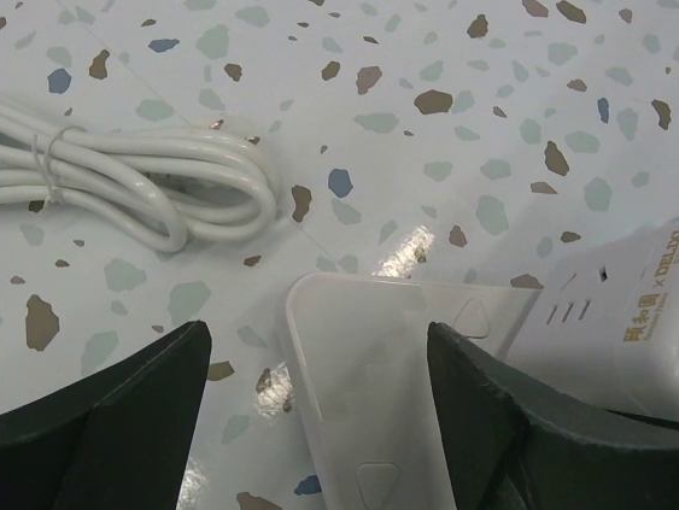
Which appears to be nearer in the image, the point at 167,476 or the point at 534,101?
the point at 167,476

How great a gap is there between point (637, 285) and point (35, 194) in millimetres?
228

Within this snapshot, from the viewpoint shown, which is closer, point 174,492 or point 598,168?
point 174,492

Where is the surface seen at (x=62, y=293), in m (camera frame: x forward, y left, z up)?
(0.208, 0.123, -0.017)

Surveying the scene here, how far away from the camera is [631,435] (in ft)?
0.210

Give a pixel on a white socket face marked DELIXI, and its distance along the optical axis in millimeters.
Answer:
[637,323], 114 millimeters

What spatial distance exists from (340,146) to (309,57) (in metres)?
0.059

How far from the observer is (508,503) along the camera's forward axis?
3.20 inches

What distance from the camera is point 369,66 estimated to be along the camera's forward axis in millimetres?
258

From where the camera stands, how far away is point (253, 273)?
0.216 metres

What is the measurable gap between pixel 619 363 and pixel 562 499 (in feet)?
0.215

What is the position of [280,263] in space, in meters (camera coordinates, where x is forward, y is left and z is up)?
(0.218, 0.027, -0.004)

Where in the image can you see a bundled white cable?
(106, 179)

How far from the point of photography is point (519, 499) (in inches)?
3.01

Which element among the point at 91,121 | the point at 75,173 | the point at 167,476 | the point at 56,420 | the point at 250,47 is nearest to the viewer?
the point at 56,420

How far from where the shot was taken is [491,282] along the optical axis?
0.220 m

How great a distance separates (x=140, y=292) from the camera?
0.210 metres

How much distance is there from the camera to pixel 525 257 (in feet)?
0.739

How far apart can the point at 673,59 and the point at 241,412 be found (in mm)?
307
